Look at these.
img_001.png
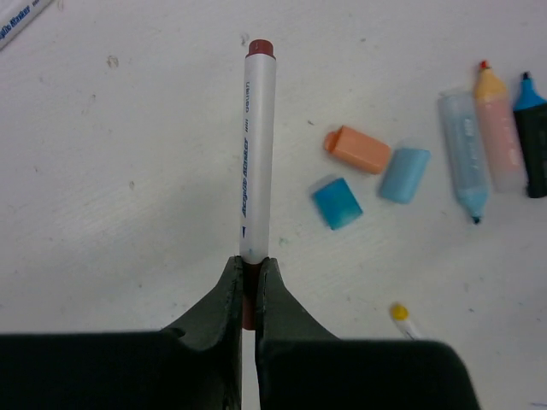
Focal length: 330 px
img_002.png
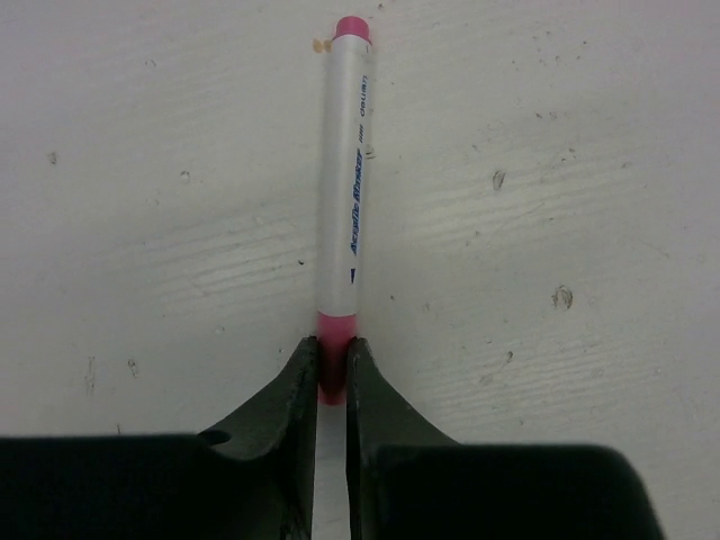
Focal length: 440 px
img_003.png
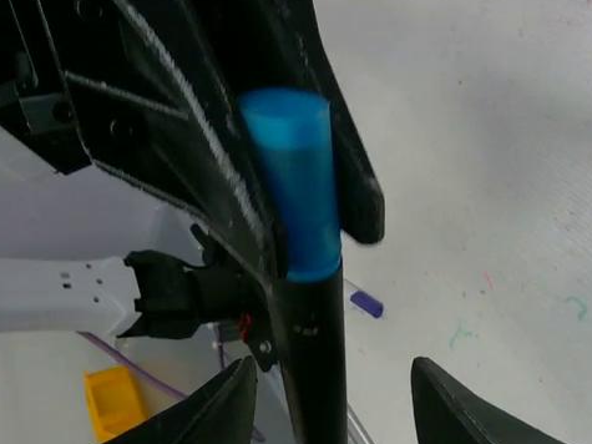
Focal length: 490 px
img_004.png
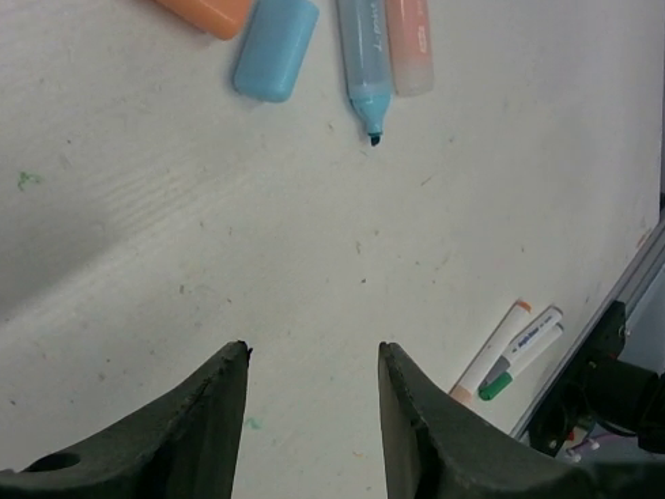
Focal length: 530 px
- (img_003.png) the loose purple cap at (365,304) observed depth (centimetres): 41.2
